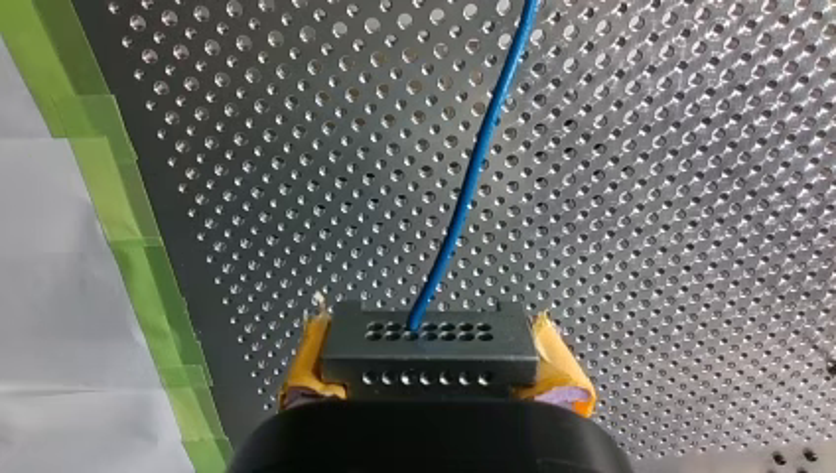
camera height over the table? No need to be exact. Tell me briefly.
The camera is at 38 centimetres.
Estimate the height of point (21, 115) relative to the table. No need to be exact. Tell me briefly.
It's 0 centimetres up.
